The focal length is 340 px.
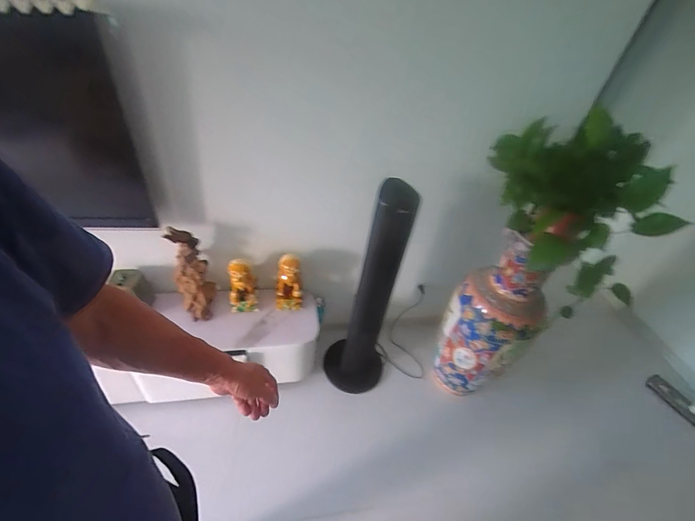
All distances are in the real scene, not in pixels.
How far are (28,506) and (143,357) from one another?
295mm

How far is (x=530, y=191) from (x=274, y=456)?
4.346 feet

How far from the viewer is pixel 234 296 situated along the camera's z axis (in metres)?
1.380

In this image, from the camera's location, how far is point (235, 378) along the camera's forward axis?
573mm

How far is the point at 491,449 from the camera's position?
1.431m

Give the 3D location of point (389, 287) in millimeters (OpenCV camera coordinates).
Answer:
(181, 116, 1459)

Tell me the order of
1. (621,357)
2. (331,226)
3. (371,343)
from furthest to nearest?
1. (621,357)
2. (371,343)
3. (331,226)

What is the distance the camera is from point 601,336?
220.3 cm

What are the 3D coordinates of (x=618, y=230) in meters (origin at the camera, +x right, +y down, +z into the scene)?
(0.735, -0.082, 0.918)

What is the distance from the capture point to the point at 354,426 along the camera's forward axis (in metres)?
1.494

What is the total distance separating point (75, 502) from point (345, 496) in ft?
4.321

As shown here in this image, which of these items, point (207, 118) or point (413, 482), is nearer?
point (207, 118)

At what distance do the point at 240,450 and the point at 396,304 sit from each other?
1028 millimetres

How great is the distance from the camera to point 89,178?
1.006m

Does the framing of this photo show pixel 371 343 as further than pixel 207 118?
Yes

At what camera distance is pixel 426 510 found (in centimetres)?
125.9

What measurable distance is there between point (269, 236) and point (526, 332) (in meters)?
1.030

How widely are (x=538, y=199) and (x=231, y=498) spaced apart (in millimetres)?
1421

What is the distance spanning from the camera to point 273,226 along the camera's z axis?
127.7 cm

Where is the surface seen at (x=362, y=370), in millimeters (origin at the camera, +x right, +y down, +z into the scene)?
(74, 528, 1617)

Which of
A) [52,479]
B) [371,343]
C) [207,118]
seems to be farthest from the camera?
[371,343]

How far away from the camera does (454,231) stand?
4.584 feet

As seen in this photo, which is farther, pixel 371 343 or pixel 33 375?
pixel 371 343
